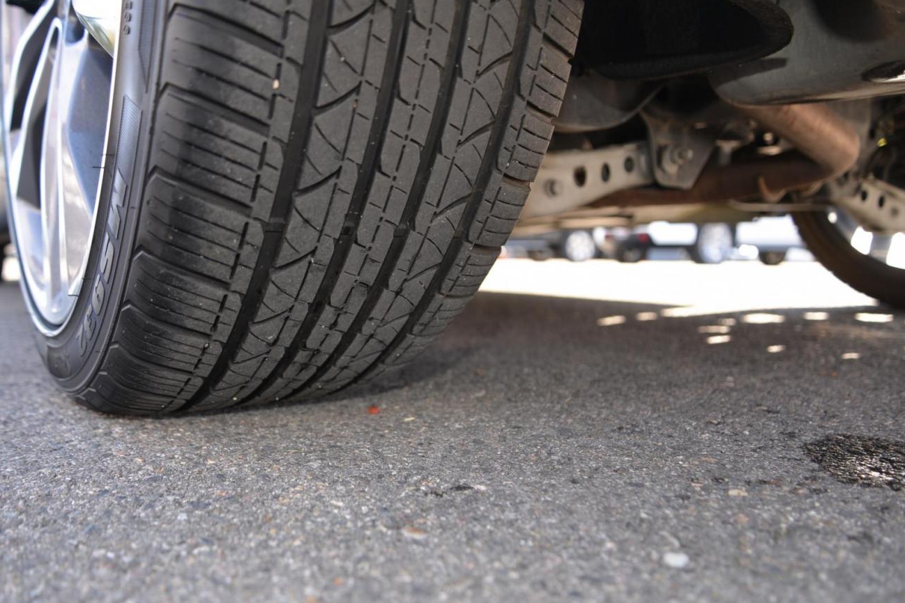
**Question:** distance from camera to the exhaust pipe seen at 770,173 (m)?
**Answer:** 1.78

